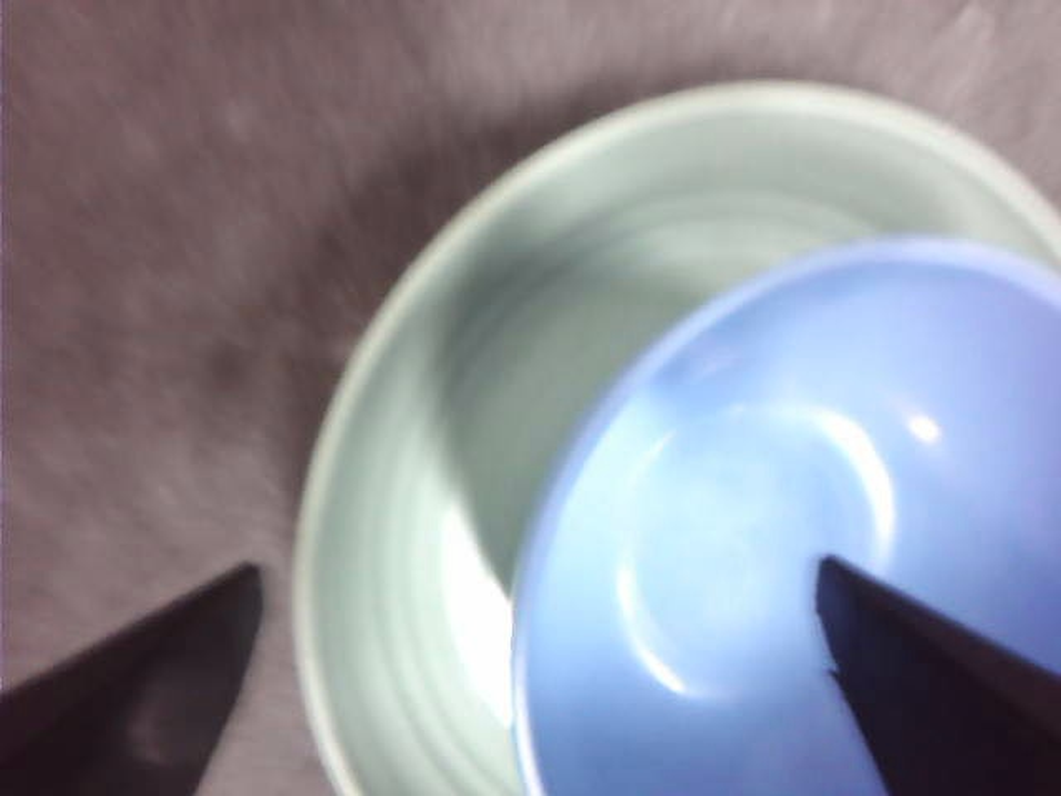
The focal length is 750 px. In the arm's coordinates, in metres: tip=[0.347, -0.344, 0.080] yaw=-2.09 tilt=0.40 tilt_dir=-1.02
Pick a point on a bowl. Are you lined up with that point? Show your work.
Bowl: pixel (780, 498)
Going straight down, the gripper lands at: (544, 574)
Offset right in the picture ≈ 0.068 m
Offset up in the picture ≈ 0.004 m
Picture right, in the arm's axes = (cos(yaw), sin(yaw)) = (cos(-2.09), sin(-2.09)) = (-0.496, -0.868)
Picture up, in the arm's axes = (-sin(yaw), cos(yaw)) = (0.868, -0.496)
Move = offset right × picture right + offset up × picture up = 0.068 × (-0.496, -0.868) + 0.004 × (0.868, -0.496) = (-0.030, -0.061) m
Target = tip + move = (0.347, -0.344) + (-0.030, -0.061) = (0.317, -0.405) m
Distance to move = √((-0.030)² + (-0.061)²) = 0.068 m
Lined up (within 0.02 m)? 0.068 ≥ 0.02, so no
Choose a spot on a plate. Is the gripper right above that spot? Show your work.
Plate: pixel (430, 415)
Going straight down, the gripper lands at: (544, 574)
Offset right in the picture ≈ -0.017 m
Offset up in the picture ≈ 0.026 m
Picture right, in the arm's axes = (cos(yaw), sin(yaw)) = (cos(-2.09), sin(-2.09)) = (-0.496, -0.868)
Picture up, in the arm's axes = (-sin(yaw), cos(yaw)) = (0.868, -0.496)
Move = offset right × picture right + offset up × picture up = -0.017 × (-0.496, -0.868) + 0.026 × (0.868, -0.496) = (0.031, 0.002) m
Target = tip + move = (0.347, -0.344) + (0.031, 0.002) = (0.378, -0.342) m
Distance to move = √(0.031² + 0.002²) = 0.031 m
Lined up (within 0.02 m)? 0.031 ≥ 0.02, so no
